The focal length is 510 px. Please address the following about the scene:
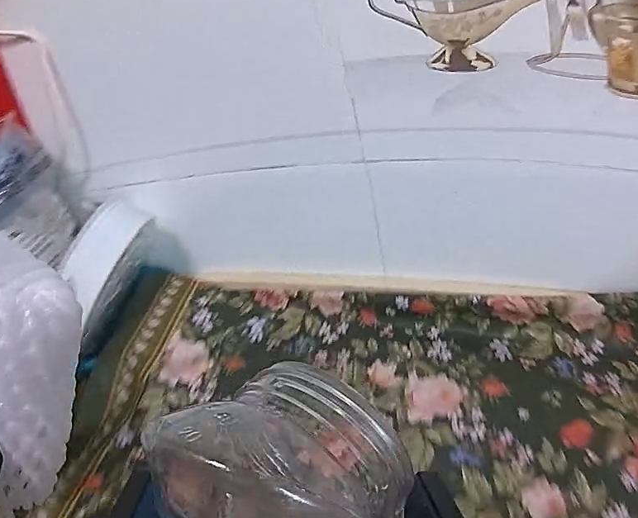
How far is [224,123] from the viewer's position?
48.5 centimetres

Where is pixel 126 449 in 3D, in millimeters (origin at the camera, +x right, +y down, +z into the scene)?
(-177, 169, 417)

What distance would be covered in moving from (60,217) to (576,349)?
51.3 centimetres

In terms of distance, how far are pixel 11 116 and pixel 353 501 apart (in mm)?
567

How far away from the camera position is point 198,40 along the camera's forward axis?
439 mm

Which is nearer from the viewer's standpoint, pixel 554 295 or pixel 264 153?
pixel 554 295

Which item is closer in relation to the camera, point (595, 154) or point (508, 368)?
point (595, 154)

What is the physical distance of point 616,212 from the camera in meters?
0.385

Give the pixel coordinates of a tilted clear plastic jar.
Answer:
[283,505]

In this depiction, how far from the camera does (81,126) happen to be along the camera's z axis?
54.1 cm

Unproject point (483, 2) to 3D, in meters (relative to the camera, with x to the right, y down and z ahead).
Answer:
(0.125, -0.200, 0.339)

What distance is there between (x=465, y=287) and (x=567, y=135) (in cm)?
18.3

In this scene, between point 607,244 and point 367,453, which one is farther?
point 607,244

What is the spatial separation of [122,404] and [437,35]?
1.349ft

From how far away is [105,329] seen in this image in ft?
1.577

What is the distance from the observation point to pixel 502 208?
0.430m

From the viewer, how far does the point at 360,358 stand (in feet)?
1.538

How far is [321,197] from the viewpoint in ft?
1.622
